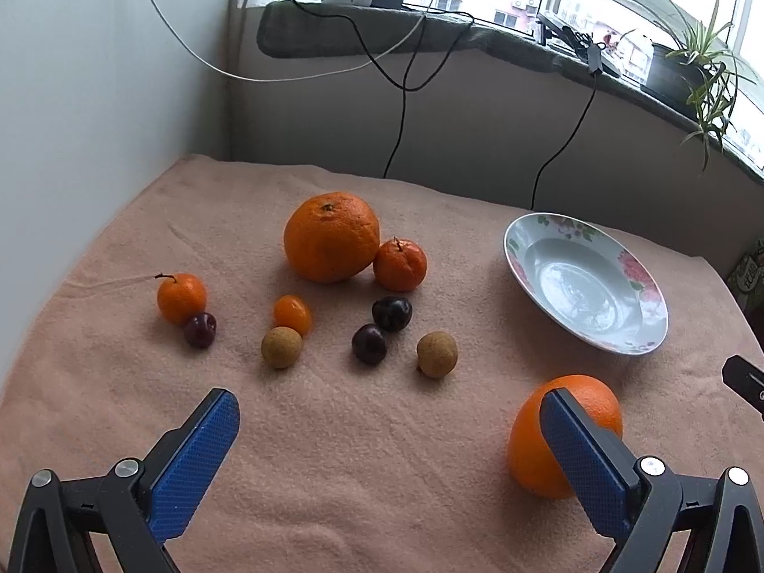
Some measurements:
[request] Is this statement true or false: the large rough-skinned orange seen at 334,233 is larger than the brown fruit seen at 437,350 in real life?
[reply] true
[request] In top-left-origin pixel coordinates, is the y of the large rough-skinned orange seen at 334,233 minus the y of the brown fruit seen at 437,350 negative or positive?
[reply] negative
